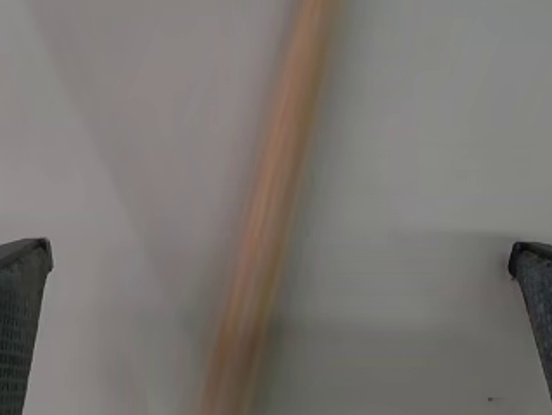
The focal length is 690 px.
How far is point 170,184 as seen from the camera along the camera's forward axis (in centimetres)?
11.1

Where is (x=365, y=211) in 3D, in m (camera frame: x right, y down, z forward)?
(0.014, 0.001, 0.108)

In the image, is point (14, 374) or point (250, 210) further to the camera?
point (250, 210)

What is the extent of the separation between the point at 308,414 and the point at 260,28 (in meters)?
0.06

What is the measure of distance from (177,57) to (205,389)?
55 mm

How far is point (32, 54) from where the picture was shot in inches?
4.69

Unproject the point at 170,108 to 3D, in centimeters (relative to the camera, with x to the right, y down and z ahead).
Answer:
(-1.8, -1.7, 11.4)

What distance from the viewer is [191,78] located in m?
0.11

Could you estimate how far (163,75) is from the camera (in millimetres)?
115

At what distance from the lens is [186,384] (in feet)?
0.34

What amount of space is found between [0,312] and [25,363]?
0.01m

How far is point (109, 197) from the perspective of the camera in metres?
0.11

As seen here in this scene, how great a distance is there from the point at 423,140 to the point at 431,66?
0.040 feet

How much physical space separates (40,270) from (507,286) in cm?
6.9

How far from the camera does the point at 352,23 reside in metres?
0.11

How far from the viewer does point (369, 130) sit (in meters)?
0.11

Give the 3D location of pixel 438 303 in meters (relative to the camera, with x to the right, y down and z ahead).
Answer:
(0.024, 0.014, 0.105)

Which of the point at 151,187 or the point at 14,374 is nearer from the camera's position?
the point at 14,374

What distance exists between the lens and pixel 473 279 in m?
0.10
